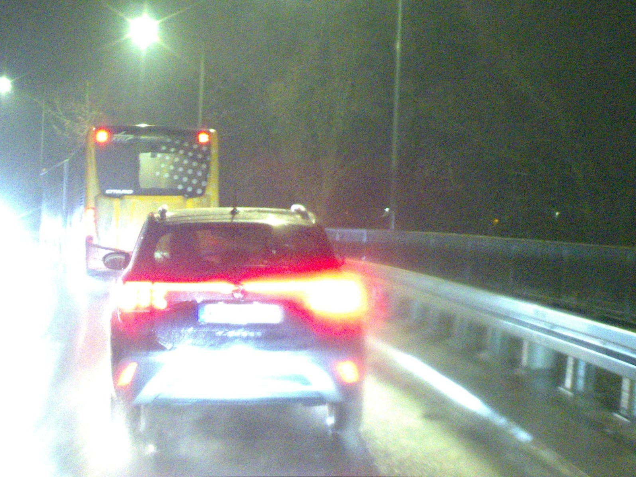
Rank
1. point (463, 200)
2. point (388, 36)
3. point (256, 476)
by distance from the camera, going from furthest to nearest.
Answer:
point (388, 36)
point (463, 200)
point (256, 476)

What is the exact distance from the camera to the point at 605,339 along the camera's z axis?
9.28 meters

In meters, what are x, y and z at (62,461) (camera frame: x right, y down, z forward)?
(-1.54, 1.33, 8.19)

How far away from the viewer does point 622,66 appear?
110ft

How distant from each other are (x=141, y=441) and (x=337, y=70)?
102ft

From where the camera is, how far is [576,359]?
9.73 meters

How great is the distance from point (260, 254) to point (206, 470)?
52.1 inches

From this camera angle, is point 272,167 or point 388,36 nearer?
point 272,167

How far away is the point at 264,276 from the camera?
8230 mm

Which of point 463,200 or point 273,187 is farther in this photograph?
point 463,200

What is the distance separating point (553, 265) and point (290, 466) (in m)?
13.5

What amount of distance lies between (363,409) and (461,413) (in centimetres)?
198

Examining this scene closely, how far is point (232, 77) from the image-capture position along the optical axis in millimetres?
44997

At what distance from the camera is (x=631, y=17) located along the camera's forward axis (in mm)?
33472

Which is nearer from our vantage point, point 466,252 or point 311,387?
point 311,387

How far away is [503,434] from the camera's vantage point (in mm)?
9462

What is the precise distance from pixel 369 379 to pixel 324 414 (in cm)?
35

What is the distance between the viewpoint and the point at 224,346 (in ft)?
26.9

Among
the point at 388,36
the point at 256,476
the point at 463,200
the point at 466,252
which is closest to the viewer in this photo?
the point at 256,476

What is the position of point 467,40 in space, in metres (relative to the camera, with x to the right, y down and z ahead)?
(4.50, -5.93, 41.05)

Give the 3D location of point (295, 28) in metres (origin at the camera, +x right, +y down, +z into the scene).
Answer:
(-0.73, -6.77, 44.19)

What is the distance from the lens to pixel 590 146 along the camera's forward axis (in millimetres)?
31693

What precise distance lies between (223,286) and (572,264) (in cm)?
1261
